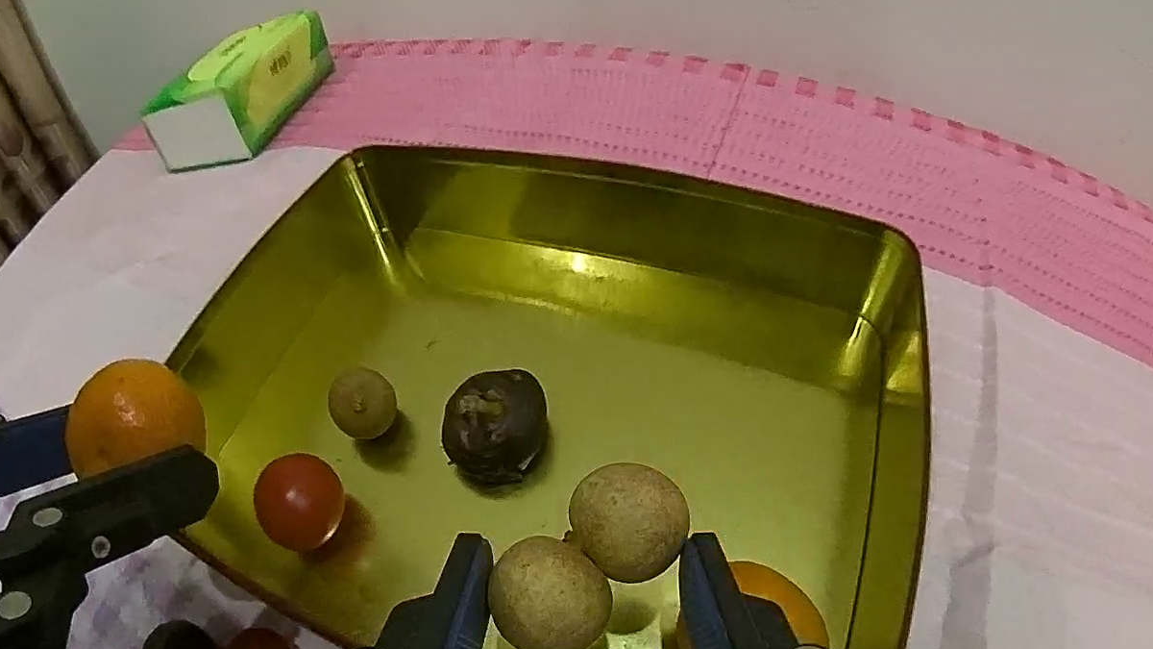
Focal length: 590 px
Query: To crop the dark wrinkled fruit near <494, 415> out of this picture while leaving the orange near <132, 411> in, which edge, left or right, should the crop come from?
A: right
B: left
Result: A
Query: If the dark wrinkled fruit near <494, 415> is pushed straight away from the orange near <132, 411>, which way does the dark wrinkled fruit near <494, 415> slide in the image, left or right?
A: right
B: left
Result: A
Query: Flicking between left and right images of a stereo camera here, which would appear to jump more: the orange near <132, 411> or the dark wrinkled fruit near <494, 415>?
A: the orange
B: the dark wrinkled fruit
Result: A
